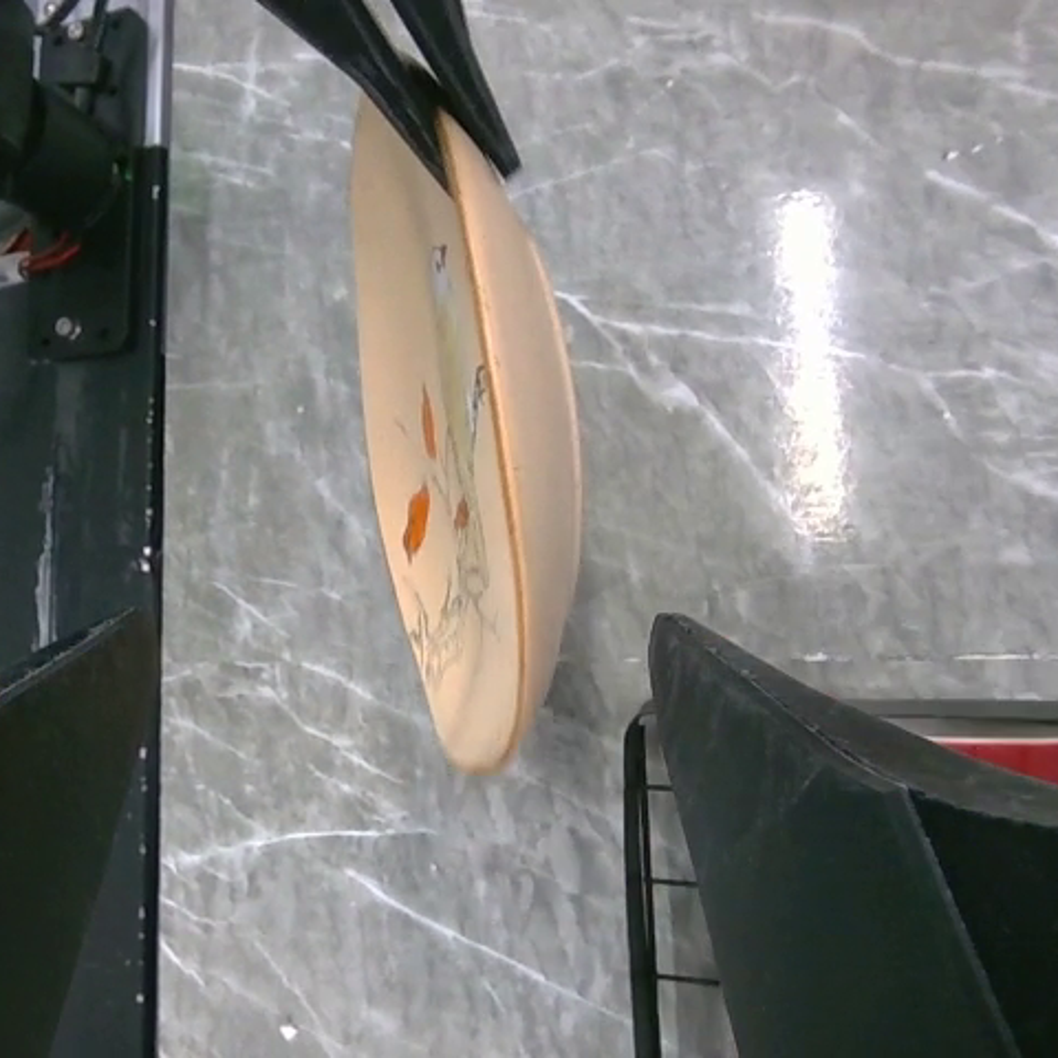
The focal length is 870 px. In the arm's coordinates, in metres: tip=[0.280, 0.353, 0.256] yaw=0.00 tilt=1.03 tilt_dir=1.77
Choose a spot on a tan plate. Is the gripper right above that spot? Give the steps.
Tan plate: pixel (424, 258)
Where the gripper would land: (601, 632)
Error right in the image ≈ -0.034 m
Error up in the image ≈ 0.117 m
Image right, in the arm's axes = (cos(yaw), sin(yaw)) = (cos(0.00), sin(0.00)) = (1.000, 0.000)
Image up, in the arm's axes = (-sin(yaw), cos(yaw)) = (0.000, 1.000)
Move = error right * image right + error up * image up = -0.034 * (1.000, 0.000) + 0.117 * (0.000, 1.000) = (-0.034, 0.117) m
Goal = tip + move = (0.280, 0.353) + (-0.034, 0.117) = (0.246, 0.470) m
Distance to move = sqrt((-0.034)^2 + 0.117^2) = 0.122 m
Lined up (within 0.02 m)? 0.122 >= 0.02, so no
